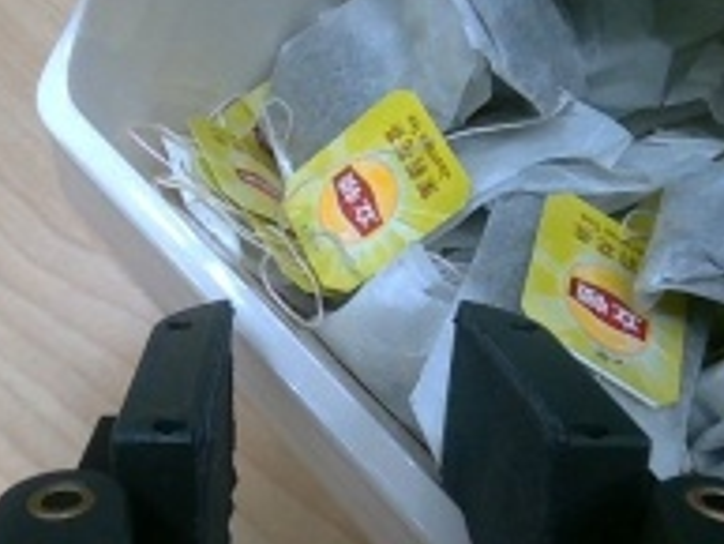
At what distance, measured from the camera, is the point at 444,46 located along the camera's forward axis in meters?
0.168

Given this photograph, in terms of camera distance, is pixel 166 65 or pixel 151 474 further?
pixel 166 65

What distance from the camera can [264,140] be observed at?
0.181 m

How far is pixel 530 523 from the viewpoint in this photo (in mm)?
78

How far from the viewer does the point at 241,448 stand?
0.165 metres

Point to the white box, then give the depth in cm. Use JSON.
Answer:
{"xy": [163, 1], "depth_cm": 15.8}

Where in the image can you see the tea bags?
(594, 170)

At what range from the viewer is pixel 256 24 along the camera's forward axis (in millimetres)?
179

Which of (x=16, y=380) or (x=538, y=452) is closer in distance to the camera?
(x=538, y=452)

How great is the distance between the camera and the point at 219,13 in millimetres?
170

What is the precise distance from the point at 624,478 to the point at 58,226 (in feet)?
0.511

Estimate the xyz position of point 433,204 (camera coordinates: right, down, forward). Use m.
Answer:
(0.013, -0.013, 0.160)

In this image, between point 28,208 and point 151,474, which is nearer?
point 151,474

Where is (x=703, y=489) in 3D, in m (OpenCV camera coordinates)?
(0.029, 0.019, 0.073)

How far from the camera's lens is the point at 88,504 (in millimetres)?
66

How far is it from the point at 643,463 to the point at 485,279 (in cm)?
7.6

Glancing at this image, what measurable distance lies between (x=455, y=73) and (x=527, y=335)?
0.281 ft

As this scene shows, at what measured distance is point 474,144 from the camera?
0.173 m
